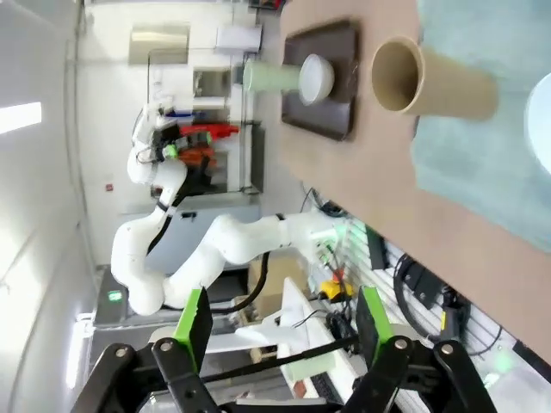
**Depth reading at the surface at (x=505, y=39)?**
0.27 metres

**What's the front-to-back distance from the surface at (x=478, y=34) to the surface at (x=145, y=90), relative to the camera?**
3.29 metres

**What's the as-the-crow-flies distance from the surface at (x=52, y=24) to the surface at (x=130, y=333)?**
3.81 metres

**In this image, which is closer: the surface at (x=23, y=192) or the surface at (x=170, y=49)?**
The surface at (x=23, y=192)

**Distance of the surface at (x=52, y=24) from the lens?**
2.35 metres

